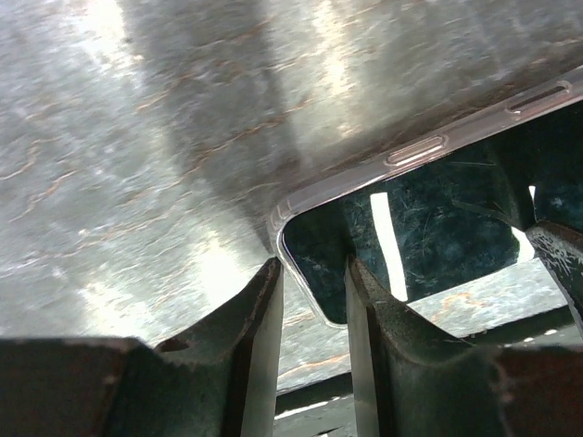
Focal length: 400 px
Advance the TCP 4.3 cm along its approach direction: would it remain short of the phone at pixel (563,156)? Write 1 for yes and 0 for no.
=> 0
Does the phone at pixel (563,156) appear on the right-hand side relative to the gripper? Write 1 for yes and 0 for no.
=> 1
